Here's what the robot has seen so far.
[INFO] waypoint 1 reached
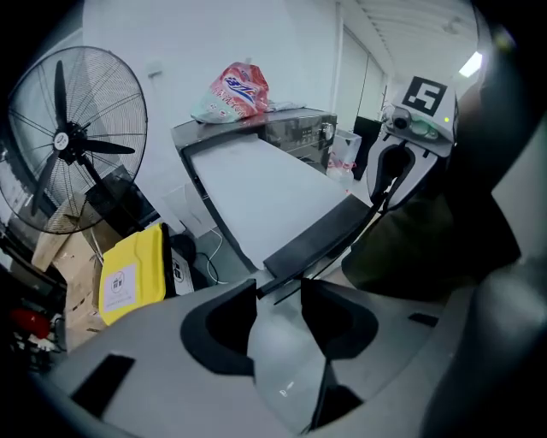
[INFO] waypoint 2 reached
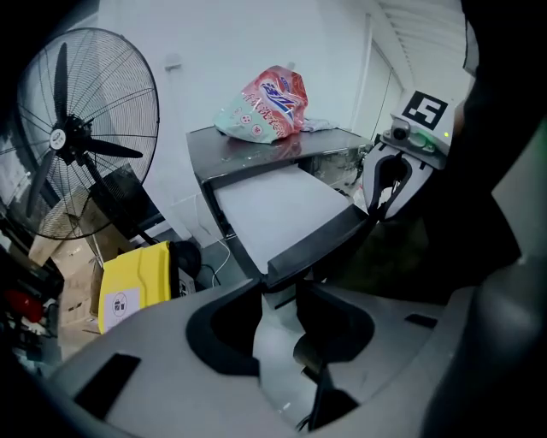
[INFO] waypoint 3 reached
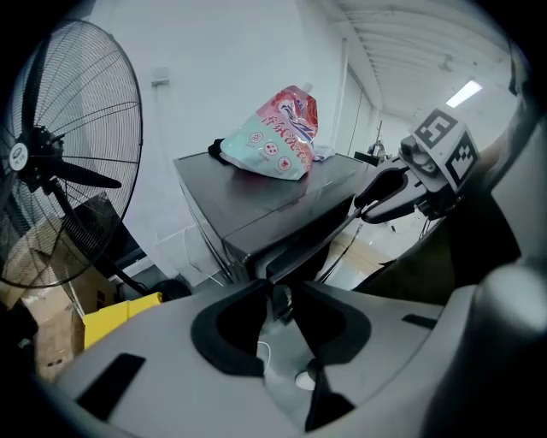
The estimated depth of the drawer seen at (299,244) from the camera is 13.4 cm.
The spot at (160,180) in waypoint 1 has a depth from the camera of 70.1 cm.
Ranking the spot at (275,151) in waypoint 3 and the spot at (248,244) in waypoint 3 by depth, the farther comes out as the spot at (275,151) in waypoint 3.
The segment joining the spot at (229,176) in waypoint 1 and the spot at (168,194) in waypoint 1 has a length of 76.2 cm.
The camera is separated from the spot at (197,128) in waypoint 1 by 31.2 cm.
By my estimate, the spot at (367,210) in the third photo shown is 17.3 cm from the camera.
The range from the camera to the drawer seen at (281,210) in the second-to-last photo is 16.2 cm.
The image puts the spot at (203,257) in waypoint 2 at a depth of 94.1 cm.
